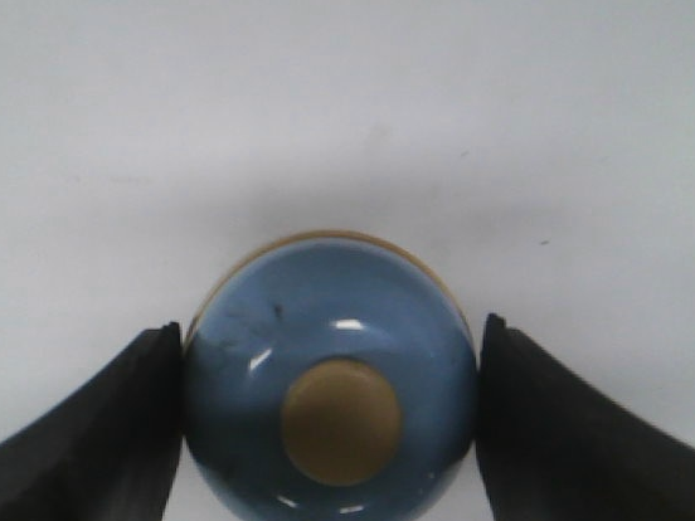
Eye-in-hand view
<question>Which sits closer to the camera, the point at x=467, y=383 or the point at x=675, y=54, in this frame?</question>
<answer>Pretty sure it's the point at x=467, y=383.</answer>
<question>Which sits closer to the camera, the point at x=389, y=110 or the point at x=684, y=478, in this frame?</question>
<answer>Pretty sure it's the point at x=684, y=478.</answer>
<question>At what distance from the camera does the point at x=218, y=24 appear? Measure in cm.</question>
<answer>I'd estimate 19.3 cm.</answer>
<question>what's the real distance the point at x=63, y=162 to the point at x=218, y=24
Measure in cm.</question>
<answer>Looks like 6.5 cm.</answer>
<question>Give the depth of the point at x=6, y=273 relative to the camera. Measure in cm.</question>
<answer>About 18.6 cm.</answer>
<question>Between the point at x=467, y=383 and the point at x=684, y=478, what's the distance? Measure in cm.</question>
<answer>Somewhere around 4.2 cm.</answer>
